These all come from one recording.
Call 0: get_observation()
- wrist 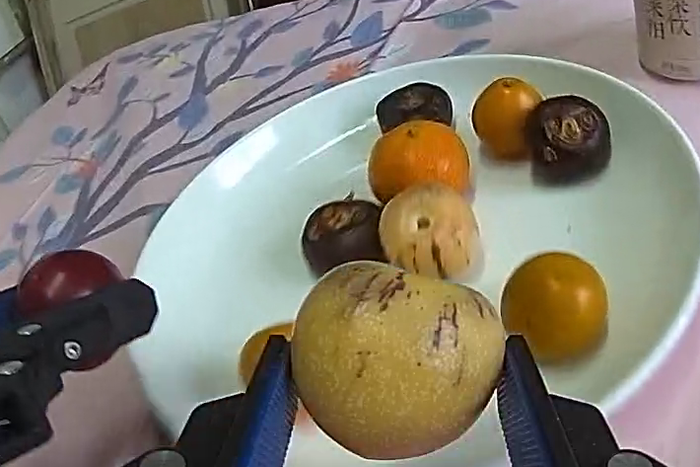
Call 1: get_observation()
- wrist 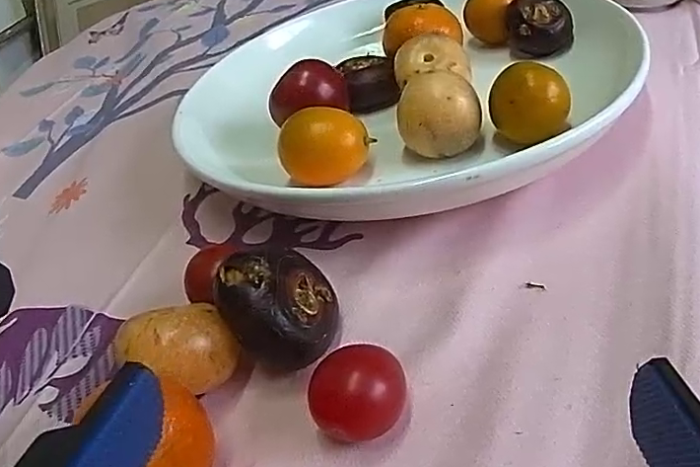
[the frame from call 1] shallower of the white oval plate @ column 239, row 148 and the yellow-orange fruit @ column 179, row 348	yellow-orange fruit
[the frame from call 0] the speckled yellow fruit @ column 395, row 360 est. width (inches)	1.5
